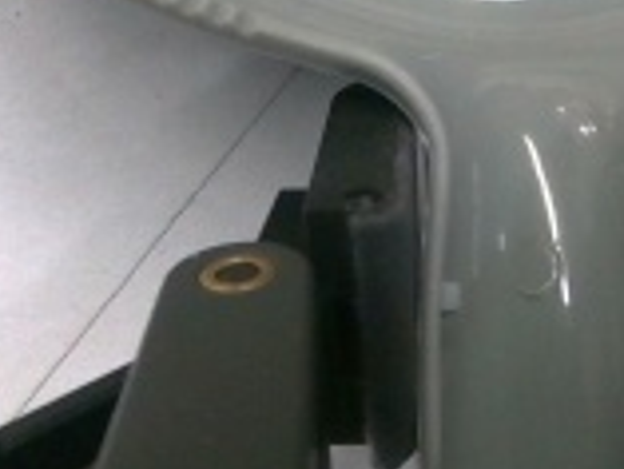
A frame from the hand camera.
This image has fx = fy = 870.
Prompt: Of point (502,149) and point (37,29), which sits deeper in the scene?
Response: point (37,29)

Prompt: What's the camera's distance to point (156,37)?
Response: roughly 130 millimetres

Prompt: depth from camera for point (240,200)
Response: roughly 126 millimetres

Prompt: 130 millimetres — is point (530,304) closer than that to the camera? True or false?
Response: true

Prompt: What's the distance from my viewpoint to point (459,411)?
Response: roughly 87 millimetres

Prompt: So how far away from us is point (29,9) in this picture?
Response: roughly 130 millimetres

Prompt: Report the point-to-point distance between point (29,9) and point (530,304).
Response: roughly 83 millimetres

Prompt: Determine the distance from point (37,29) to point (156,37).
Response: roughly 16 millimetres

